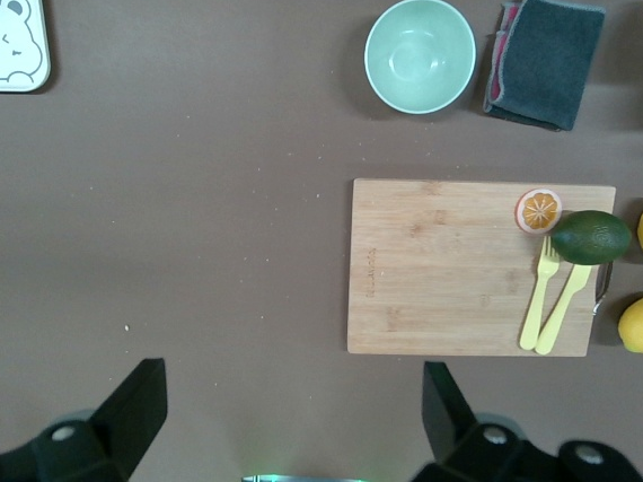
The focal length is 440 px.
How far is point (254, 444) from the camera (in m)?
0.642
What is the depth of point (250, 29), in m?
0.515
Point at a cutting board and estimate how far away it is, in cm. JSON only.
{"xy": [443, 262], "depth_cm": 56.5}
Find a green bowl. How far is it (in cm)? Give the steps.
Location: (421, 42)
Endpoints: (379, 96), (460, 14)
Size in pixels = sqrt((460 - 379)^2 + (96 - 14)^2) = 115 px
True size: about 11.9 cm
Distance = focal length * true size / size in pixels = 440 * 11.9 / 115 = 45.5 cm
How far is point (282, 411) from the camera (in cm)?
63.0
